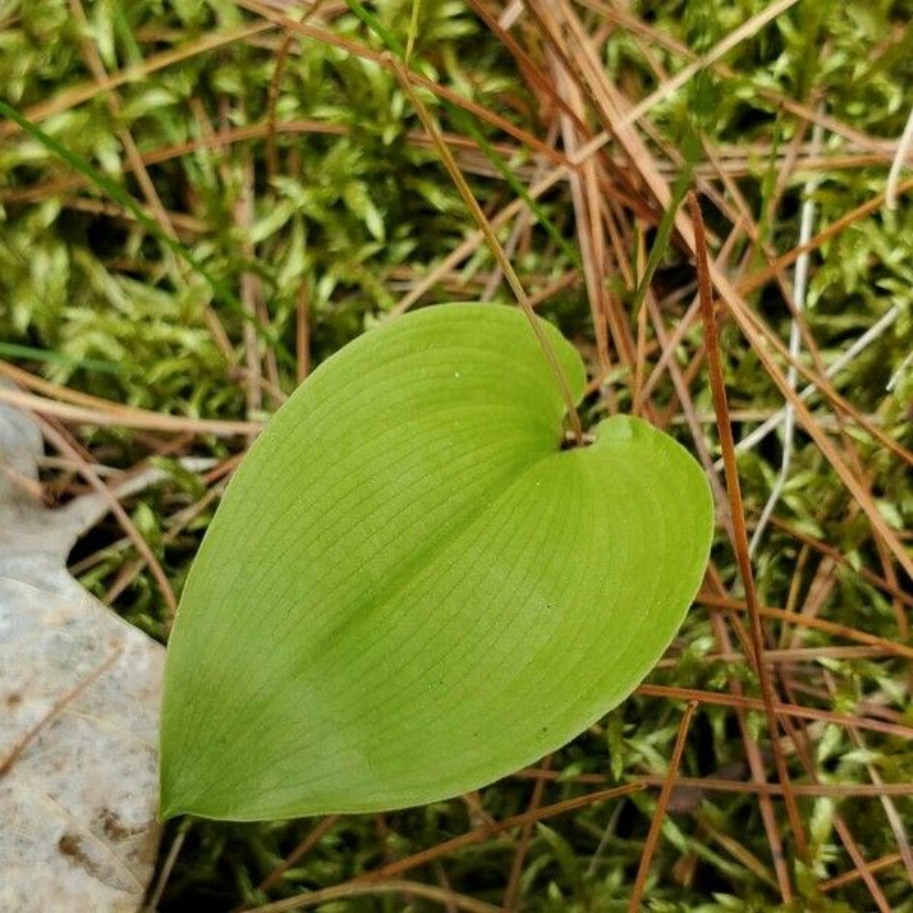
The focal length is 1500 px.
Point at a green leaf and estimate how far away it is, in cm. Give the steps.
Position in the image: (422, 578)
Edge pixels: (162, 788), (636, 419)
Apparent span = √((636 − 162)² + (788 − 419)²) = 601 px
Real span ≈ 6.5 cm
Depth = focal length × real span ÷ apparent span = 1500 × 6.5 ÷ 601 = 16.2 cm
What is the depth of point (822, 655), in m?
0.199
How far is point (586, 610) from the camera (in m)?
0.162
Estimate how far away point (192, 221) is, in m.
0.218
